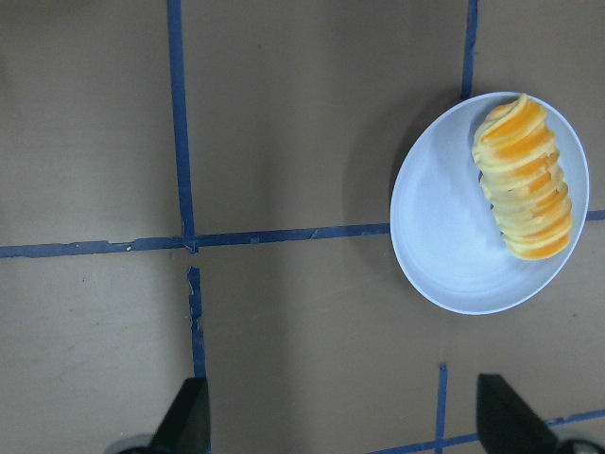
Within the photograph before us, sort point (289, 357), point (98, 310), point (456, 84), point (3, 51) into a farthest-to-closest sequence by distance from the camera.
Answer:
1. point (289, 357)
2. point (456, 84)
3. point (98, 310)
4. point (3, 51)

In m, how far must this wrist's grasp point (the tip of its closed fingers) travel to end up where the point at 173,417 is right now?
0.064

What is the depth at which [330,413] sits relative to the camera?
0.431m

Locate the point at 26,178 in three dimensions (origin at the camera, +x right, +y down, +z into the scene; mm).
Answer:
(-206, -37, 324)

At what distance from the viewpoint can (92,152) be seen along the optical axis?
330 mm

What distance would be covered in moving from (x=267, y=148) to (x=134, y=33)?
127 millimetres

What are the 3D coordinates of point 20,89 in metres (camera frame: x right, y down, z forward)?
(-0.202, -0.099, 0.310)

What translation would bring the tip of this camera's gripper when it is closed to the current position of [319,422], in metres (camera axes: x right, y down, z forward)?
(0.001, 0.133, 0.270)

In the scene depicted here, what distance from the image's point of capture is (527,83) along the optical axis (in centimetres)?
39.7

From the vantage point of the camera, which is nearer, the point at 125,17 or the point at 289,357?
the point at 125,17

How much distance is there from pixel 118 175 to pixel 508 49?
34.6 cm

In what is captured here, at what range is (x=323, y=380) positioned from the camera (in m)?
0.421

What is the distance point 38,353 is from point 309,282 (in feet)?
0.756

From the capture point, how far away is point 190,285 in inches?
14.59

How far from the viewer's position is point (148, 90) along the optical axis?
1.079ft

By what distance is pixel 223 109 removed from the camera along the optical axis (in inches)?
13.54

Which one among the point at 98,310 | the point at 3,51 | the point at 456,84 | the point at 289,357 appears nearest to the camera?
the point at 3,51

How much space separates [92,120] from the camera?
325 millimetres

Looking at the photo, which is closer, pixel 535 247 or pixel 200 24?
pixel 200 24

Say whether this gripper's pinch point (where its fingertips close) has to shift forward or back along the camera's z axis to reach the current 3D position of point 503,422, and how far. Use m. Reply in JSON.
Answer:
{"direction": "back", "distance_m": 0.035}

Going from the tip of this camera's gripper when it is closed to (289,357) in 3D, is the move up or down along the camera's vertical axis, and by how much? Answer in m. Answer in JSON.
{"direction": "down", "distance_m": 0.062}

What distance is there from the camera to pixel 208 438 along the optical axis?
0.484 feet

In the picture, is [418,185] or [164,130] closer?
[164,130]

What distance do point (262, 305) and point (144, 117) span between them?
0.599 feet

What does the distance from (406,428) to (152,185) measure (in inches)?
13.72

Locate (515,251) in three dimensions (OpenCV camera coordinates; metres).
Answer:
(0.194, 0.021, 0.404)

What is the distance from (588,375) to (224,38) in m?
0.521
